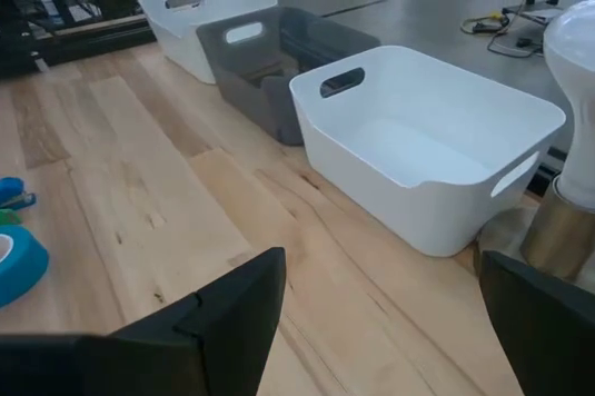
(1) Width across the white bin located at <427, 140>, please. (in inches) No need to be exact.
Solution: Approximately 8 in.
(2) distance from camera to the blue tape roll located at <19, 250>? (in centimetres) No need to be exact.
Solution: 26 cm from the camera.
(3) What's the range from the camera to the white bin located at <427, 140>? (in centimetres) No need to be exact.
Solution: That's 38 cm.
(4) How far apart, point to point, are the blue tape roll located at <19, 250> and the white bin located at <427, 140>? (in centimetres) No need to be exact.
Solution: Just about 36 cm.
